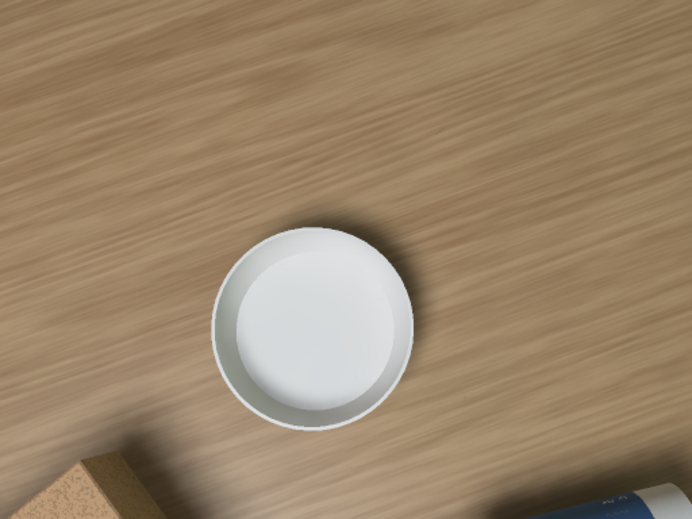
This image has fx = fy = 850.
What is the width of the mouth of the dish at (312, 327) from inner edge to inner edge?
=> 3.2 inches
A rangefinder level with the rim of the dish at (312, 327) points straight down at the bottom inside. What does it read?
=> 0.7 inches
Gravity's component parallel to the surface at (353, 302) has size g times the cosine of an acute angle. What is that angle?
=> 90 deg
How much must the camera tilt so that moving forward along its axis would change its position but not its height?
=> 81 deg
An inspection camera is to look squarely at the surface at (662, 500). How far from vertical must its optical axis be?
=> 64 deg
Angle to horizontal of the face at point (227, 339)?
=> 67 deg
